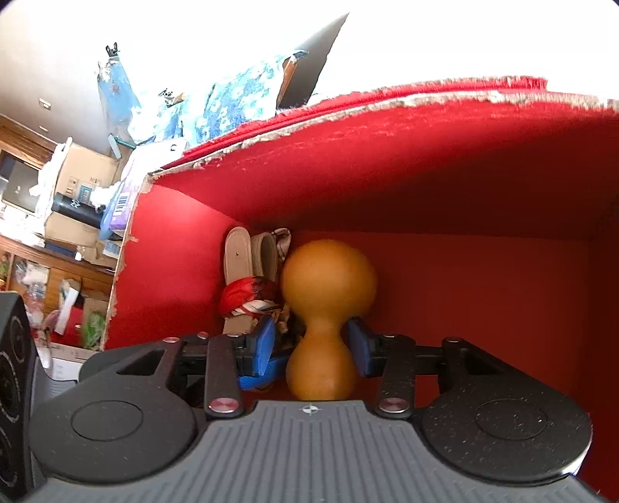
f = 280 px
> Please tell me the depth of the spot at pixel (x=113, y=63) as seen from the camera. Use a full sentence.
In camera coordinates, the spot at pixel (x=113, y=63) has a depth of 551 mm.
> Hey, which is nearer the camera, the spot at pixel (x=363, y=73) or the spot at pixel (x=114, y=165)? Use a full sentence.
The spot at pixel (x=363, y=73) and the spot at pixel (x=114, y=165) differ in depth, and the closer of them is the spot at pixel (x=363, y=73).
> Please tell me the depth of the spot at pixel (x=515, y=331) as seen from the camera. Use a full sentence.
The camera sees the spot at pixel (x=515, y=331) at a depth of 154 mm.
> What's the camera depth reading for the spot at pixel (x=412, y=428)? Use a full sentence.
The spot at pixel (x=412, y=428) has a depth from the camera of 48 mm.
